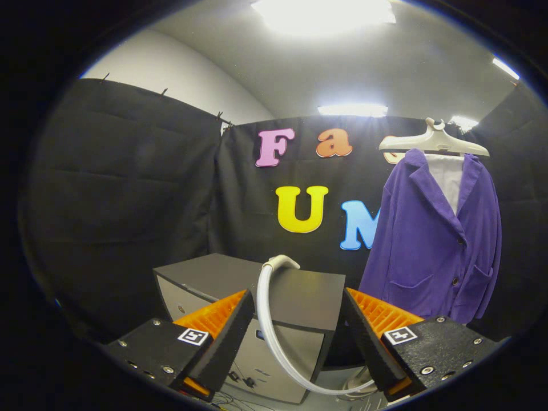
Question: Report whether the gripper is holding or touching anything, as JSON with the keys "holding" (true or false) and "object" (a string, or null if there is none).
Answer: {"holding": false, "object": null}

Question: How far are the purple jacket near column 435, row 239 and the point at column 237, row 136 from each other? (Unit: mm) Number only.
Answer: 1239

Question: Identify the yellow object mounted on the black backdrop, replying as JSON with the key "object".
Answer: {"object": "letter U"}

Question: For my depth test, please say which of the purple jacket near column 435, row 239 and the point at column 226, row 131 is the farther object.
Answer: point at column 226, row 131

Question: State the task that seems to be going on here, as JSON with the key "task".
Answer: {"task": "steaming a hanging garment"}

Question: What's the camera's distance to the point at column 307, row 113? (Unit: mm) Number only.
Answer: 2795

